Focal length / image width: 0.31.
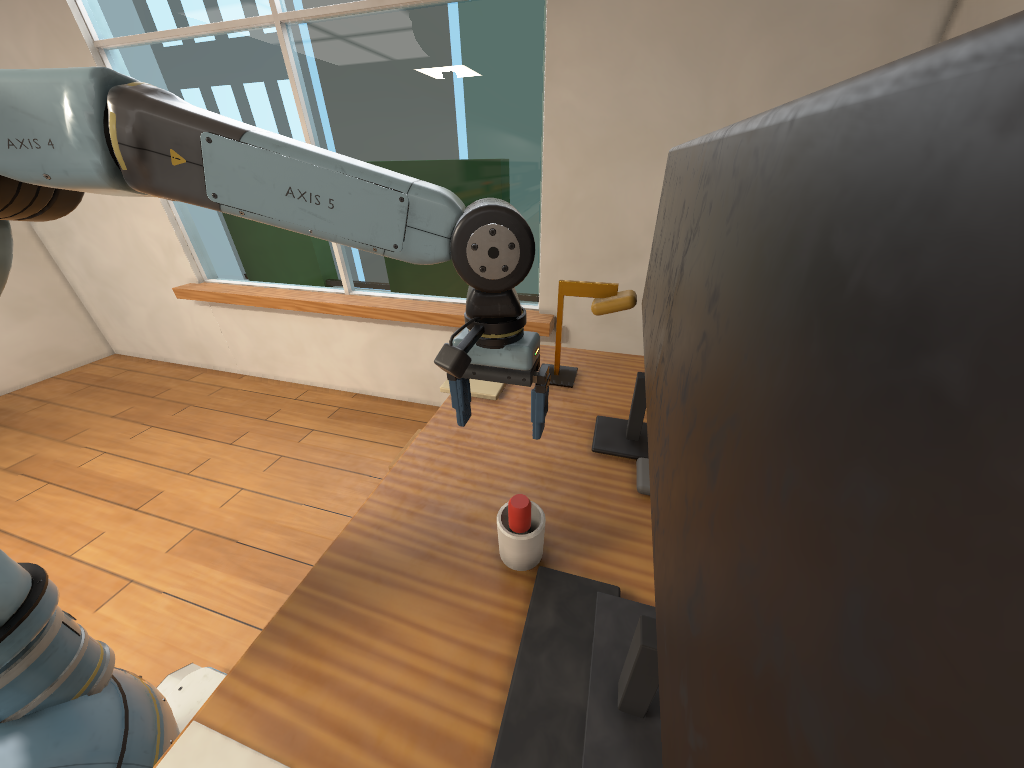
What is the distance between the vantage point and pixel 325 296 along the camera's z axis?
2.134 m

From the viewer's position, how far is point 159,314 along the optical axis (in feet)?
8.828

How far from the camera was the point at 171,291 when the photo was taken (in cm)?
252.7

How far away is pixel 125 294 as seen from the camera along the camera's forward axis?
2684mm

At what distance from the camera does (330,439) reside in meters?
2.097

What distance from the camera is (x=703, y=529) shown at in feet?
0.685

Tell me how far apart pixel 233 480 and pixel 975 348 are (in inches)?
93.38

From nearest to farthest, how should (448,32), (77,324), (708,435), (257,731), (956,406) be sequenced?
(956,406) → (708,435) → (257,731) → (448,32) → (77,324)

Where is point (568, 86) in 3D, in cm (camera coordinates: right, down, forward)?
(21.2, -111.5, 134.9)

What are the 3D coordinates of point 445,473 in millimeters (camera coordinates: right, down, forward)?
(-146, 197, 791)

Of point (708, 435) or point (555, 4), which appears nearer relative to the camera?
point (708, 435)

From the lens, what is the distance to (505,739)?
408 millimetres

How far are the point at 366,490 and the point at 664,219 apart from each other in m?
1.695

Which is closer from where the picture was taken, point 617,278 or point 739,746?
point 739,746

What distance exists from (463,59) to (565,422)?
2202mm

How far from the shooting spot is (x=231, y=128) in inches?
11.00

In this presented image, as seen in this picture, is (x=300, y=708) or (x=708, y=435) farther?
(x=300, y=708)

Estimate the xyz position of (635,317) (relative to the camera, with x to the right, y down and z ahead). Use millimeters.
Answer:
(588, -317, 1713)

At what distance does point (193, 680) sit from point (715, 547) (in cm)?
139.4

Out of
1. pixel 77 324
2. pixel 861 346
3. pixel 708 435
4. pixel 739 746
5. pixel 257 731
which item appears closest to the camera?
pixel 861 346

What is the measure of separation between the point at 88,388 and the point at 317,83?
2719mm

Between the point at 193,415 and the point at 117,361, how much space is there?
145.6 cm

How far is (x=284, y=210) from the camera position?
1.004 feet
